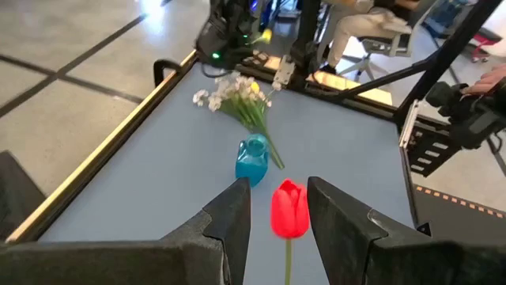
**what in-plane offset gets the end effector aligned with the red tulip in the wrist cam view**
About 16 millimeters to the right and 61 millimeters down.

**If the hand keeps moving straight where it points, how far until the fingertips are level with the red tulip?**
Something like 76 millimeters.

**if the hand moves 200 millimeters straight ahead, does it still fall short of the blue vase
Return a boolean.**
true

